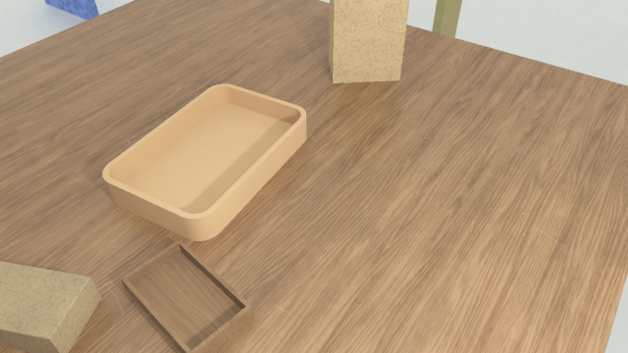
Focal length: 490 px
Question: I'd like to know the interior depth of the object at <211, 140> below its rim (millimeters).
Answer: 31

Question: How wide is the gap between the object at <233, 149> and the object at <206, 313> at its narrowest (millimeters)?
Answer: 17

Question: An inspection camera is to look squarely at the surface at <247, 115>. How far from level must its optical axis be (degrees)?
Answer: 88

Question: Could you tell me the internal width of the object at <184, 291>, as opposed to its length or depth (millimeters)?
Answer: 64

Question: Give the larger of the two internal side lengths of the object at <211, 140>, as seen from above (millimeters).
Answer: 234

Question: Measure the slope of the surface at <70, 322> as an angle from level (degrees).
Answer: 90

